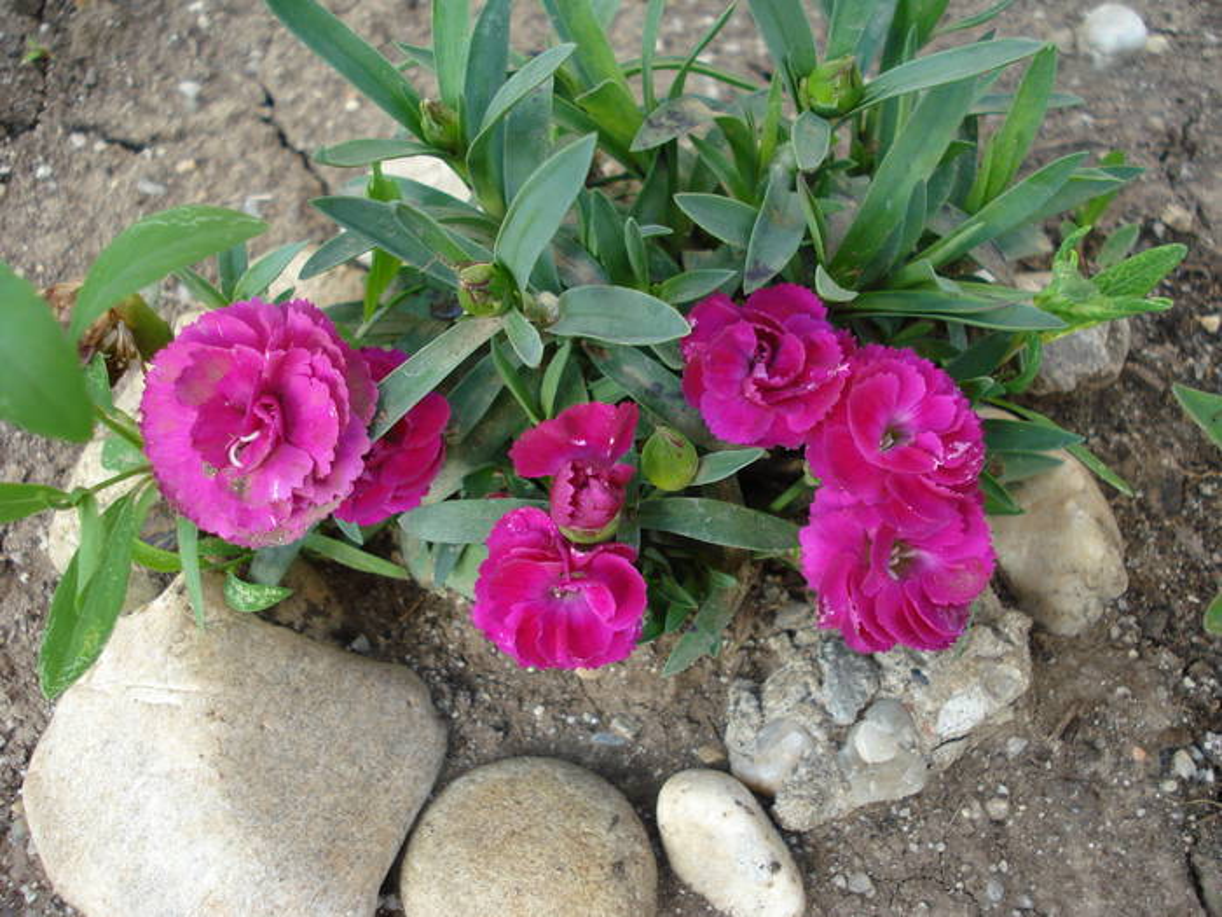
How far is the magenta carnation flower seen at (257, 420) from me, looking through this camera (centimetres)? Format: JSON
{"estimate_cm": 29.7}
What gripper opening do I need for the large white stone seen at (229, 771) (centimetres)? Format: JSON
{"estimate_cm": 9.8}
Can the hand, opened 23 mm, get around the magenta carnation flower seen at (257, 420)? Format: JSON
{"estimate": false}
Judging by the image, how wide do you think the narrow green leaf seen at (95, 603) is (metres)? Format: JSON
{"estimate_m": 0.013}
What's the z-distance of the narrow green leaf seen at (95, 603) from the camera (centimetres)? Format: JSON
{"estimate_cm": 32.8}
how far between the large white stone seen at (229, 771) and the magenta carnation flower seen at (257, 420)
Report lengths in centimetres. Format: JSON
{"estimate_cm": 10.8}
